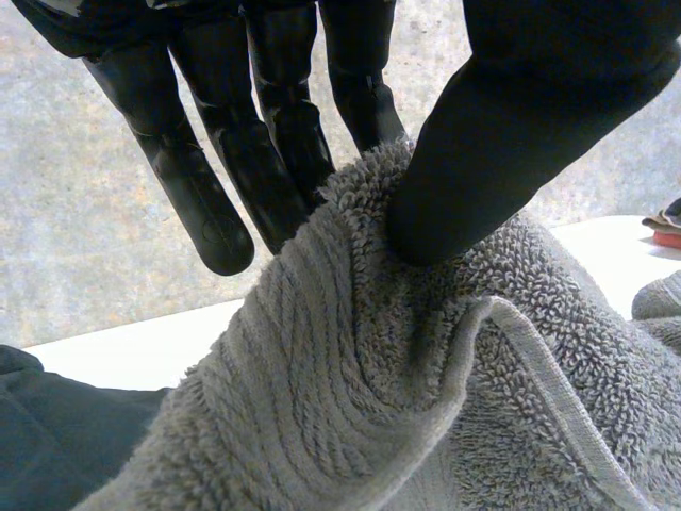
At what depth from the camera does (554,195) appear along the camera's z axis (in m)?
0.851

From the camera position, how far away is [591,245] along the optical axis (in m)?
0.699

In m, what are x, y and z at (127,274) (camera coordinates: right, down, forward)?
(-0.332, 0.023, 0.644)

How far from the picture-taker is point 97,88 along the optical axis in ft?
1.917

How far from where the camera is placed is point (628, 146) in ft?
2.897

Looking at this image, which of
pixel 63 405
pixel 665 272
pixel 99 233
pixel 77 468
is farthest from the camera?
pixel 99 233

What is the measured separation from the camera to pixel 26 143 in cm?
57.2

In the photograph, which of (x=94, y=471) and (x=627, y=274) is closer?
(x=94, y=471)

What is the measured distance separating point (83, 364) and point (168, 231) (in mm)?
223

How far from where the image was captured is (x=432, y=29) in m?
0.709

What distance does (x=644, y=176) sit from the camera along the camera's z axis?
91.2 cm

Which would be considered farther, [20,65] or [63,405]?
[20,65]

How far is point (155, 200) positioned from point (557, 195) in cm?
75.9

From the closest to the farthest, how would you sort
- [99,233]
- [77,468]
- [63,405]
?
[77,468], [63,405], [99,233]

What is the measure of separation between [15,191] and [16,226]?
5.0 cm

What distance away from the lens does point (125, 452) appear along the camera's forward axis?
0.290m

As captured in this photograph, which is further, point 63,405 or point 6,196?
point 6,196

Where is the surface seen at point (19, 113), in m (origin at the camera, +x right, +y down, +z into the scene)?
(-0.438, -0.198, 0.563)

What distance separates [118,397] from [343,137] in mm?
510

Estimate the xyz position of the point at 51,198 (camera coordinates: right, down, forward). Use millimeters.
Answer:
(-416, -87, 594)

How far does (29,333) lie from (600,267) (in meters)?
0.836

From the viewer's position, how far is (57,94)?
0.572 meters

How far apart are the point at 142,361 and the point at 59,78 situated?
1.329 ft
